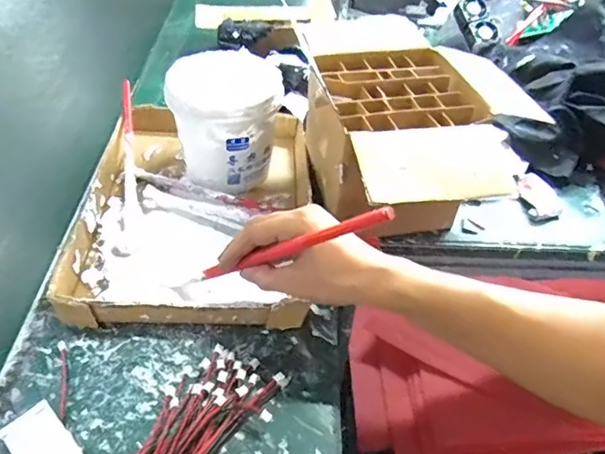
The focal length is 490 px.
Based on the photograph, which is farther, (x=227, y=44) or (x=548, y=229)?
(x=227, y=44)

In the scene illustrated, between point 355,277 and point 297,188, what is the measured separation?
0.249m

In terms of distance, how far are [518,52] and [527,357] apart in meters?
0.514

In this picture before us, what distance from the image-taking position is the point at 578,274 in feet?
1.906

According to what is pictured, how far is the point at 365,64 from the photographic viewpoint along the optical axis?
53.7cm

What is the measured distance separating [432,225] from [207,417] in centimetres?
31.6

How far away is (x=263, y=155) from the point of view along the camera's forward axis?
1.855 ft

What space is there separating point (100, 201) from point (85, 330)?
0.537ft

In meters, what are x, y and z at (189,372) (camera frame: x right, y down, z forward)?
(-0.097, 0.125, 0.418)

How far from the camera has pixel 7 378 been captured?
0.413 m

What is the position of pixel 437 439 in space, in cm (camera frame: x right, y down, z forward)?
(22.8, 36.0, 82.4)

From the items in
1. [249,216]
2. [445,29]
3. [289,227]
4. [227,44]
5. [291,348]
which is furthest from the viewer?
[445,29]

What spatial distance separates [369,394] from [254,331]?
55.6cm

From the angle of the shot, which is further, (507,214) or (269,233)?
(507,214)

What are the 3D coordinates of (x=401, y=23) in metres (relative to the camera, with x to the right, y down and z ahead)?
(0.123, -0.253, 0.623)

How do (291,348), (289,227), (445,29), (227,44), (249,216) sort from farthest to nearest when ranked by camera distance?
(445,29) > (227,44) > (249,216) > (291,348) > (289,227)

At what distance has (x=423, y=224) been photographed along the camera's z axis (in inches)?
21.71

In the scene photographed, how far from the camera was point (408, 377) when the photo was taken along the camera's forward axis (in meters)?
0.928

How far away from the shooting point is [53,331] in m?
0.440

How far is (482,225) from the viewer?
55.6 cm

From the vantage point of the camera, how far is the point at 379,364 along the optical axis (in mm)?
970

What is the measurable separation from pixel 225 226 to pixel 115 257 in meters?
0.116

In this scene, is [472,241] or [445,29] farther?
[445,29]
